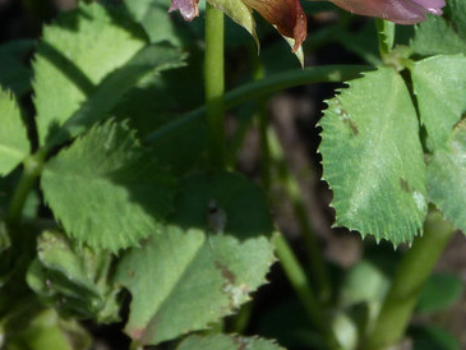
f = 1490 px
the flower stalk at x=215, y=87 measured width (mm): 2
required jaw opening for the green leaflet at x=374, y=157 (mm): 9
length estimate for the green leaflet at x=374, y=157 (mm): 15
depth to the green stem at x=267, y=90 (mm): 151
